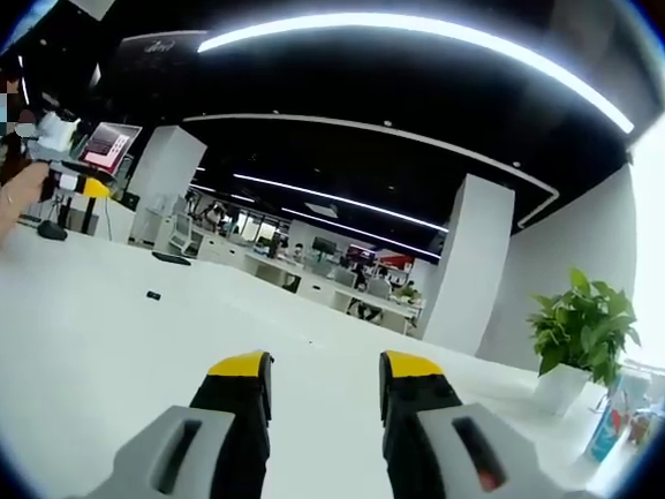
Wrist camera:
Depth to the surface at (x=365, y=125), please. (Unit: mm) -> I'd say 2395 millimetres.
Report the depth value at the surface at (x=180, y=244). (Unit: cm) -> 284.2 centimetres.
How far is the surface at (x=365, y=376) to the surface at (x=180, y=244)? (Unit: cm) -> Around 324.3 centimetres, point to point.
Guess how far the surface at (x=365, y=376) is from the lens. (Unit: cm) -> 40.9 centimetres, roughly.
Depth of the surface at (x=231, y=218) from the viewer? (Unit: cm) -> 408.9 centimetres or so.
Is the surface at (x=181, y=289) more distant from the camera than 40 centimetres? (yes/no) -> Yes
